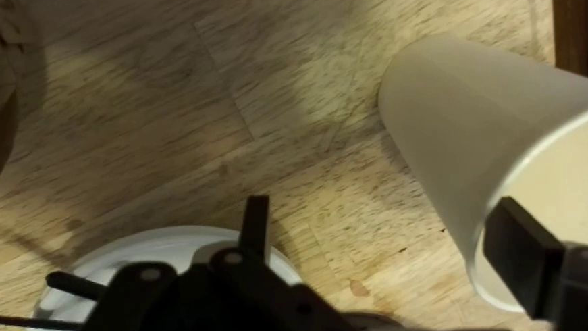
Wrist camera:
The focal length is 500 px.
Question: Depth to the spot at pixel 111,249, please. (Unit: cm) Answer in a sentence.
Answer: The spot at pixel 111,249 sits 21.5 centimeters from the camera.

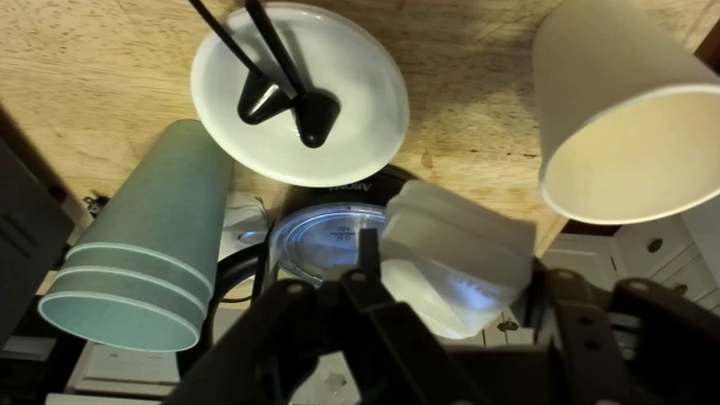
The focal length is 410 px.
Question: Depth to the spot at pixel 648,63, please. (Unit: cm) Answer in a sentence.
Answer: The spot at pixel 648,63 sits 17.5 centimeters from the camera.

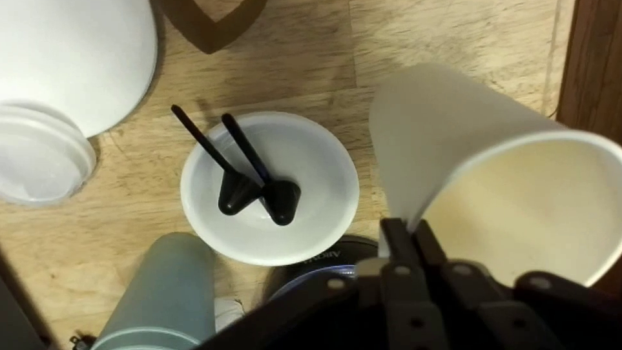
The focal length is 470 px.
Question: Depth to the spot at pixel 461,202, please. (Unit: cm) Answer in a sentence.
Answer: The spot at pixel 461,202 sits 24.0 centimeters from the camera.

